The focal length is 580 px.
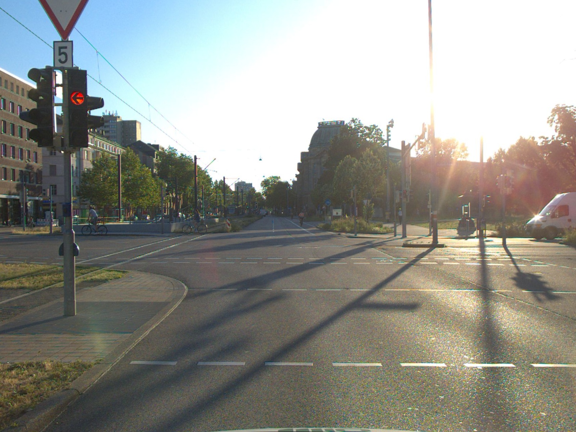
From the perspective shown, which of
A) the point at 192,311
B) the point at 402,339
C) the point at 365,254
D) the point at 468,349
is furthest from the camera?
the point at 365,254

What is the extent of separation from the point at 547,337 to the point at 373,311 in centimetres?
268

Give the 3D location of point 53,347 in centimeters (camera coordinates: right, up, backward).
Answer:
(-269, -143, -671)

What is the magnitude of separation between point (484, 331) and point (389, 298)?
3.02m

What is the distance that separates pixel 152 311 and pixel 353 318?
3108mm

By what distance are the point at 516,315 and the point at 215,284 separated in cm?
628

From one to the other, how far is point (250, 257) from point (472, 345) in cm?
1373

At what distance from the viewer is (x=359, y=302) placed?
10.1 meters

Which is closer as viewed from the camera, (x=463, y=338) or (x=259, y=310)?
(x=463, y=338)

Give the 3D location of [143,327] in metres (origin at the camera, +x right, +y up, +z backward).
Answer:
(-1.94, -1.42, -7.81)

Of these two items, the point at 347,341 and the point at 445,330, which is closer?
the point at 347,341

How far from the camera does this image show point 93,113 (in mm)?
8918

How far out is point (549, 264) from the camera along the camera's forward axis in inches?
722

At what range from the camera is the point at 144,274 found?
14742mm

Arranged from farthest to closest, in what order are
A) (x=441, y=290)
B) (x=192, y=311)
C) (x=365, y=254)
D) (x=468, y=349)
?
(x=365, y=254) → (x=441, y=290) → (x=192, y=311) → (x=468, y=349)

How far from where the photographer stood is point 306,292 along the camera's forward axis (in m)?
11.5

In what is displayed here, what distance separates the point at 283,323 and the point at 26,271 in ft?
33.2

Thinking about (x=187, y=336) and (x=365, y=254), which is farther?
(x=365, y=254)

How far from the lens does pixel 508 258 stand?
65.1 ft

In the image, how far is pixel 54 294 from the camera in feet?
37.0

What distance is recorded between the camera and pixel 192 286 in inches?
483

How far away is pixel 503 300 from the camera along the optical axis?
34.3ft

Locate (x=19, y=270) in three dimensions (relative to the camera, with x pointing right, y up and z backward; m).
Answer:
(-7.25, -1.41, -15.76)
